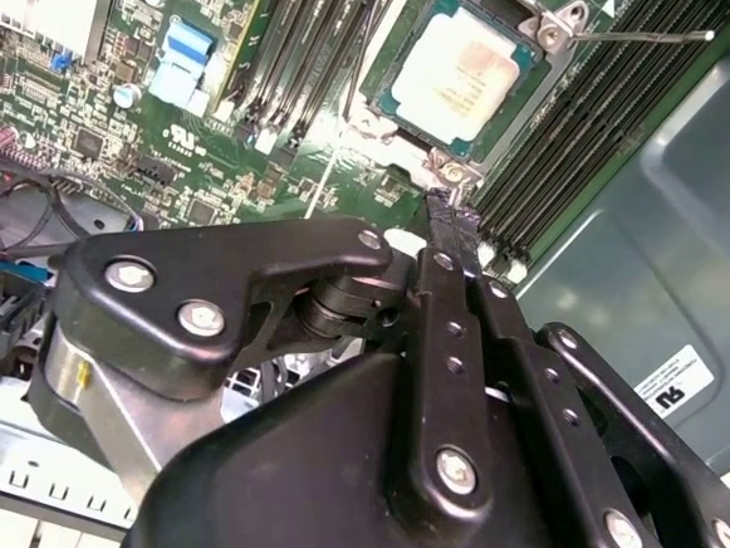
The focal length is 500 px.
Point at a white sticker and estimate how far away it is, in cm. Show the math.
Location: (682, 377)
Endpoints: (661, 365), (688, 398)
Apparent size = √((688 − 661)² + (398 − 365)²) = 43 px
Real size ≈ 1.4 cm
Distance = focal length × real size / apparent size = 500 × 1.4 / 43 = 16.3 cm
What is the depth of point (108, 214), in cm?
26.5
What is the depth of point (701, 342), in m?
0.16
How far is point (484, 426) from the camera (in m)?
0.07
